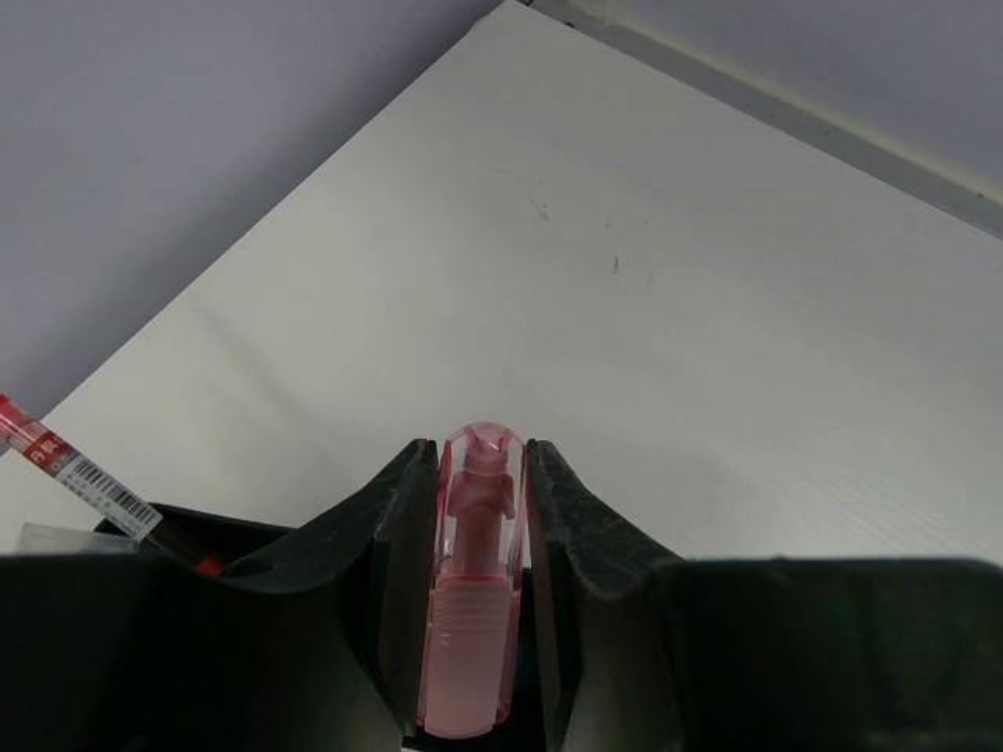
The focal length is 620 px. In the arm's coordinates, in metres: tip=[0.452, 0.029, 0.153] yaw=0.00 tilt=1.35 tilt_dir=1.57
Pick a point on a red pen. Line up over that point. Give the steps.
Red pen: at (47, 450)
Going straight down, the gripper lands at: (481, 451)
Offset right in the picture ≈ -0.124 m
Offset up in the picture ≈ 0.009 m
Picture right, in the arm's axes = (cos(yaw), sin(yaw)) = (cos(0.00), sin(0.00)) = (1.000, 0.000)
Picture up, in the arm's axes = (-sin(yaw), cos(yaw)) = (0.000, 1.000)
Move = offset right · picture right + offset up · picture up = -0.124 · (1.000, 0.000) + 0.009 · (0.000, 1.000) = (-0.124, 0.009) m
Target = tip + move = (0.452, 0.029) + (-0.124, 0.009) = (0.328, 0.038) m
Distance to move = √((-0.124)² + 0.009²) = 0.124 m
Lined up before moving (within 0.02 m)? 0.124 ≥ 0.02, so no
